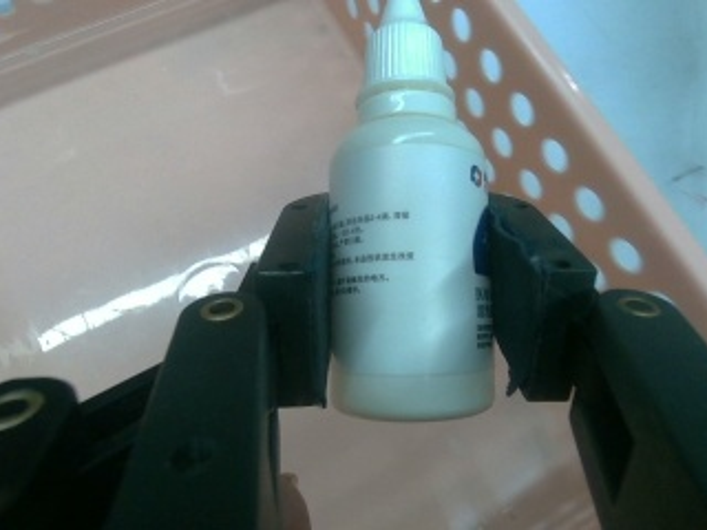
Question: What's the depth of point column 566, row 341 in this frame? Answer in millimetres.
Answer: About 66 millimetres

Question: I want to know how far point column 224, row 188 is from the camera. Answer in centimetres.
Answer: About 19 centimetres

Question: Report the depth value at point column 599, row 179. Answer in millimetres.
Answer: About 108 millimetres

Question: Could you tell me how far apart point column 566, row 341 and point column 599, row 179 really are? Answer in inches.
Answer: About 2 inches

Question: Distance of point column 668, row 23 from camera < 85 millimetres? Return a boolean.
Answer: False

